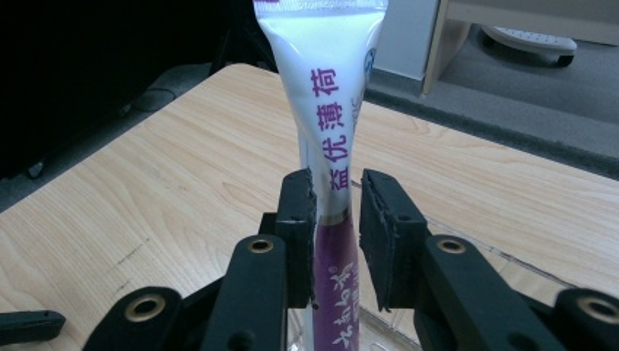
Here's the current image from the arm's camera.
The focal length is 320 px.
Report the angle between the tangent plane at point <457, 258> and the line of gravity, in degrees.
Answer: 62
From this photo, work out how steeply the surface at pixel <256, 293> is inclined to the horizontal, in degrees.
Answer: 26
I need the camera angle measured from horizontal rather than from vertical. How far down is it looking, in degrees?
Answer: 48
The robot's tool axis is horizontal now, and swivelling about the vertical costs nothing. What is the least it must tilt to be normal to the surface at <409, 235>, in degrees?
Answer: 37
